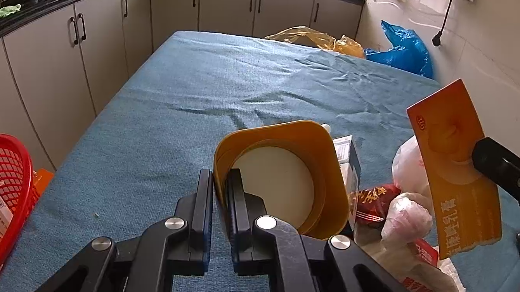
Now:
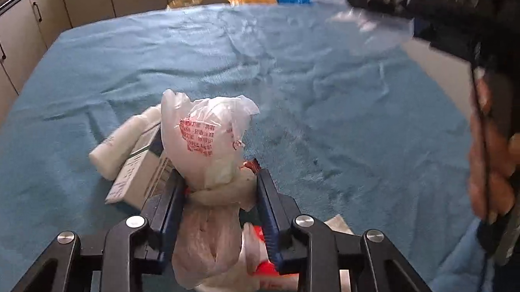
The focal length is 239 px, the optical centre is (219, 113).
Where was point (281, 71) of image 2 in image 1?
[396, 124]
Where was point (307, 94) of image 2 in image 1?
hidden
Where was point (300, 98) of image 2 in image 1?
hidden
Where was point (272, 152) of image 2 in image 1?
hidden
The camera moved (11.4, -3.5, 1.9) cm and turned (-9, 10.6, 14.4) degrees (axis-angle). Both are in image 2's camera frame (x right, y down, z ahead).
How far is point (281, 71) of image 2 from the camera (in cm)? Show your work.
Match in image 1: (396, 124)
Lens distortion: too large to triangulate
Depth by eye ≈ 29.5 cm
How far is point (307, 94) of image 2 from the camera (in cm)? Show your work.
Match in image 1: hidden, so can't triangulate
Depth by eye ≈ 26.5 cm
